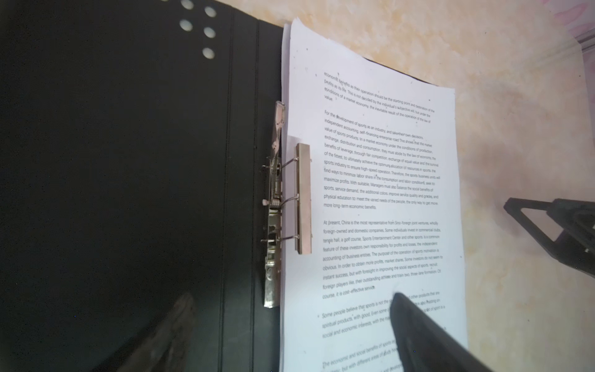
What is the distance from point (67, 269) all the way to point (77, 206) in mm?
30

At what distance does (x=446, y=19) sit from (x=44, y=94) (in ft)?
1.342

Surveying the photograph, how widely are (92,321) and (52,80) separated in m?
0.121

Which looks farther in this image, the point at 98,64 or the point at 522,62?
the point at 522,62

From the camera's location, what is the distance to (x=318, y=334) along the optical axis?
0.155 meters

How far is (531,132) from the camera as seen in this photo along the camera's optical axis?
34.5 cm

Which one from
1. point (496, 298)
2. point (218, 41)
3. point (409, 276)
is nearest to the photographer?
point (218, 41)

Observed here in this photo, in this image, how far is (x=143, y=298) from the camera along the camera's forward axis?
11.7 centimetres

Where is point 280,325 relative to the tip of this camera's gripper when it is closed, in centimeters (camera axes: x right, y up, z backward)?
(-0.6, -3.9, -5.0)

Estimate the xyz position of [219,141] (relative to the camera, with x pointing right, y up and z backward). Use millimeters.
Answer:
(-47, 28, -141)

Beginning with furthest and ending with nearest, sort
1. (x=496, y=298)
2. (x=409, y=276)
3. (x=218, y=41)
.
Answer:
(x=496, y=298) > (x=409, y=276) > (x=218, y=41)

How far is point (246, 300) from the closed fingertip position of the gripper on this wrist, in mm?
56

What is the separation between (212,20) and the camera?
5.83 inches

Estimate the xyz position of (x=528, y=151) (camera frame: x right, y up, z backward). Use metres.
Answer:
(0.384, 0.052, -0.333)

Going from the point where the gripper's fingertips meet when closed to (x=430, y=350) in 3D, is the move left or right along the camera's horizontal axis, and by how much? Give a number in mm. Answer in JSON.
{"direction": "right", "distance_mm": 46}

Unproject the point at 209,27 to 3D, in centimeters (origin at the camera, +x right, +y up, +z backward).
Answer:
(-5.7, 10.5, -14.7)

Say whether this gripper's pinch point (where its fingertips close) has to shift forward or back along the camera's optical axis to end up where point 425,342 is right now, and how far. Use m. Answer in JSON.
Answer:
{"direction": "back", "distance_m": 0.025}

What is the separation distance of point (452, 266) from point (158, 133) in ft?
0.974

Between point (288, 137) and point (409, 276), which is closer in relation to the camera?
point (288, 137)

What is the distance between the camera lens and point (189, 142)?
13.3 cm

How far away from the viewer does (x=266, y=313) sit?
5.60 inches

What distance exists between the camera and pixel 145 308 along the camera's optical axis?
0.116 m

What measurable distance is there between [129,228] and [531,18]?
27.38 inches

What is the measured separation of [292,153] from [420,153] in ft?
0.504

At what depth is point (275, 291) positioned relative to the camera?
146mm

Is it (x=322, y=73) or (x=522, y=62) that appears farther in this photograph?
(x=522, y=62)

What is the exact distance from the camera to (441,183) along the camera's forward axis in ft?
0.749
